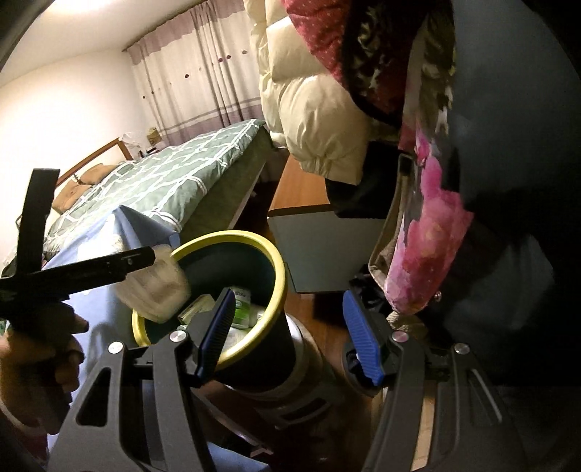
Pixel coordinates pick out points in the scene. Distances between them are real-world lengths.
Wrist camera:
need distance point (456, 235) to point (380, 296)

~1.9 feet

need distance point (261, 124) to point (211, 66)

~4.8 feet

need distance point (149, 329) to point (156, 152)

~11.4 feet

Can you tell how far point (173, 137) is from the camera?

~9.4 feet

